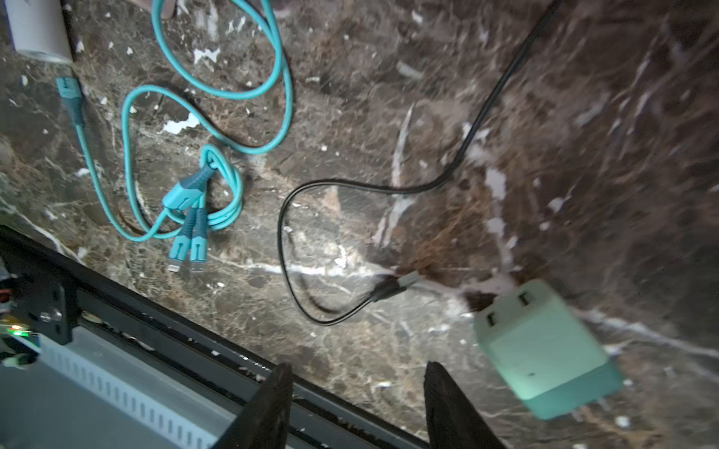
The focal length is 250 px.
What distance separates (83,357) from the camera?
0.813 feet

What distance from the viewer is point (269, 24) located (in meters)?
0.135

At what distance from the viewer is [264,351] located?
18.7 cm

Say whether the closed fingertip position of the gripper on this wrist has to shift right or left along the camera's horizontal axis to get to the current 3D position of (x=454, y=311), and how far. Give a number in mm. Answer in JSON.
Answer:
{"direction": "right", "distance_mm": 55}

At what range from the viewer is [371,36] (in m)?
0.126

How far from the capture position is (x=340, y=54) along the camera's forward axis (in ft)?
0.432

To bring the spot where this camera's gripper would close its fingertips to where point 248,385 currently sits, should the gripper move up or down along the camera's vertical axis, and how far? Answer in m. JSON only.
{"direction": "down", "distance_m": 0.062}

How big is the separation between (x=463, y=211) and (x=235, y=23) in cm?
16.0

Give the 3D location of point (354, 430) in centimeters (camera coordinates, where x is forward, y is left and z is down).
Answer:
(17.9, 0.1, 13.2)

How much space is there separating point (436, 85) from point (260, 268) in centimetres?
14.7

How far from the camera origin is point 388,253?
0.481 ft

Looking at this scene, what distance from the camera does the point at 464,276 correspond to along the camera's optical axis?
0.453 ft

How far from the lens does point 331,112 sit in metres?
0.139

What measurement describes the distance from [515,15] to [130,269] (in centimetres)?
29.8

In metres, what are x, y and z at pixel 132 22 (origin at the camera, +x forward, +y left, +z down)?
(0.160, 0.142, -0.124)

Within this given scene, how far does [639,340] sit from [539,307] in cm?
6.0

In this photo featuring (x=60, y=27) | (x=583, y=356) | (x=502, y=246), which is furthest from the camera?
(x=60, y=27)

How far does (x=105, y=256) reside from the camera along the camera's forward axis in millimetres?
213

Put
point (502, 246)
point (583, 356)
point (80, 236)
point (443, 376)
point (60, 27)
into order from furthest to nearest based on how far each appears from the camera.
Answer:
point (80, 236)
point (60, 27)
point (502, 246)
point (583, 356)
point (443, 376)

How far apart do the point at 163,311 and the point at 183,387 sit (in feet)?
0.212

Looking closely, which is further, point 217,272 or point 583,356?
point 217,272

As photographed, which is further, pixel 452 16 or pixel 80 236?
pixel 80 236

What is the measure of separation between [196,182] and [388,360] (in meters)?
0.158

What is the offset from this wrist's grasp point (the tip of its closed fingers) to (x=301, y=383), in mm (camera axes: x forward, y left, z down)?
(89, 40, 53)

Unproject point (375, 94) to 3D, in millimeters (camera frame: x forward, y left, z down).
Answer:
(131, -10, -66)

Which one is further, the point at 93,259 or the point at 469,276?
the point at 93,259

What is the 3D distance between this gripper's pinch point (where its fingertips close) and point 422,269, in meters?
0.068
